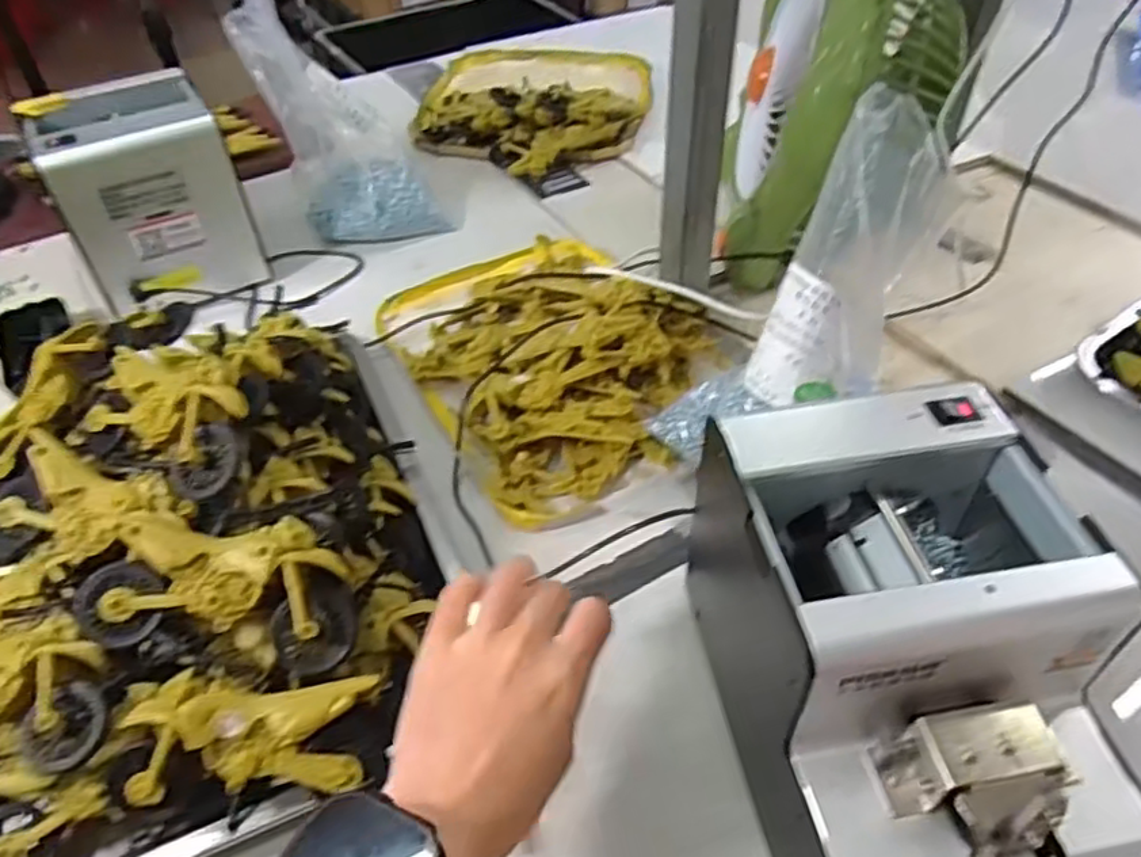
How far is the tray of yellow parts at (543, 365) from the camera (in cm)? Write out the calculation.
Endpoints: (442, 274), (596, 509)
Actual size ≈ 20.4 cm
Apparent size = √((596 - 442)² + (509 - 274)²) = 281 px
Focal length ≈ 790 px
Depth = focal length × actual size / apparent size = 790 × 20.4 / 281 = 57.4 cm
